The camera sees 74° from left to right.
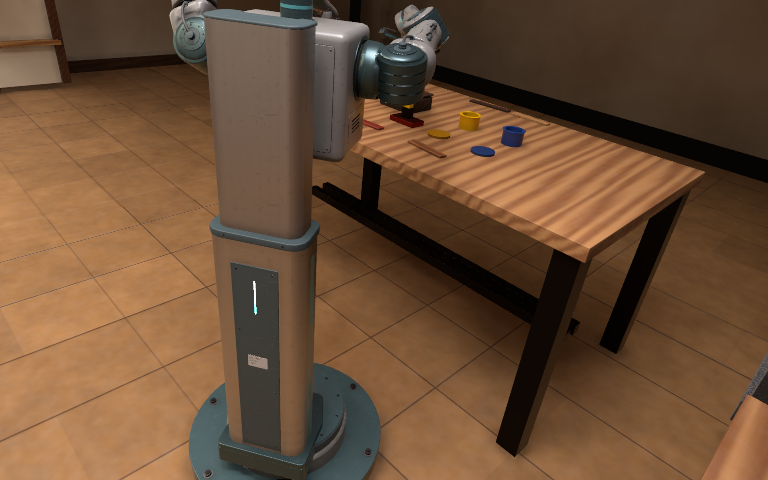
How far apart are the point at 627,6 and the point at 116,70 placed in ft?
15.62

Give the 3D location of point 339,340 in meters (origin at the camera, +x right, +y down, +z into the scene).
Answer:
(-0.164, 0.370, 1.891)

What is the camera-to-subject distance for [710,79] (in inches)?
172.98

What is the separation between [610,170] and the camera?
5.149 ft

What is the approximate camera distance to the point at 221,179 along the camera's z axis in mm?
952

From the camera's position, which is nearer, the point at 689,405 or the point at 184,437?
the point at 184,437

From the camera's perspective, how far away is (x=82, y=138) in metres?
3.32

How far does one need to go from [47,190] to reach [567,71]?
15.387ft

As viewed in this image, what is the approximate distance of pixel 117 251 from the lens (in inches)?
88.78

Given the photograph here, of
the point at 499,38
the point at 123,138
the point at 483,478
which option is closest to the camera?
the point at 483,478

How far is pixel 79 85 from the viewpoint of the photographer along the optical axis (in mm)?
4307

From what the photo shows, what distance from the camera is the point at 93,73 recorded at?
466.0cm

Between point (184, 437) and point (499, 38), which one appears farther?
point (499, 38)

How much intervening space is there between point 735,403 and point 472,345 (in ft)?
3.03

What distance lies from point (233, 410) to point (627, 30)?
4.96 metres

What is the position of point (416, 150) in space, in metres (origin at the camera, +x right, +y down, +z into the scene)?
(0.099, -0.272, 1.565)

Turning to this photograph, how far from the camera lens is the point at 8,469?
1.35 m

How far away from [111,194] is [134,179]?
0.21 m

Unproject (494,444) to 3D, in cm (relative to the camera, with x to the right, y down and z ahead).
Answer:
(33.4, 61.9, 155.5)

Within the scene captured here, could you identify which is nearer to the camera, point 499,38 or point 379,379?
point 379,379

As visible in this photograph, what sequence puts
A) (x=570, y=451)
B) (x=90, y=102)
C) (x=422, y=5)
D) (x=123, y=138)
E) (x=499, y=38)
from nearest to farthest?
(x=570, y=451)
(x=123, y=138)
(x=90, y=102)
(x=499, y=38)
(x=422, y=5)

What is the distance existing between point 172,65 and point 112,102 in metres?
1.36

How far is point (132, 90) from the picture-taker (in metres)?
4.32
